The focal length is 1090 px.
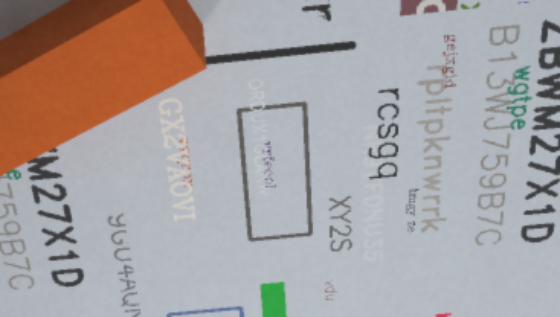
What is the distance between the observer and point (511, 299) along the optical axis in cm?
41.2

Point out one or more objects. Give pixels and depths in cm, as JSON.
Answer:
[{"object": "block", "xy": [78, 66], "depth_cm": 31.0}]

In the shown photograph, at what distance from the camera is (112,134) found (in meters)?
0.36

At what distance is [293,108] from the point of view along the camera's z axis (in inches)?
14.08

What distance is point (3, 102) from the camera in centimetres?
31.5
